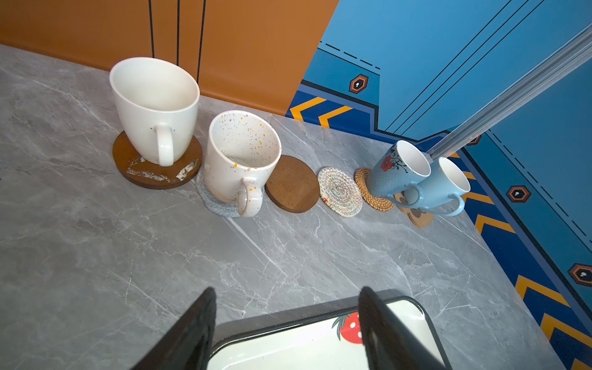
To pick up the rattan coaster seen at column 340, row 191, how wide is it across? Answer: 10.8 centimeters
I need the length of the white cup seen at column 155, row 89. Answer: 12.1 centimeters
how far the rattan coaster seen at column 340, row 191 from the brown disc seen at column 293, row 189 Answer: 11.1 centimeters
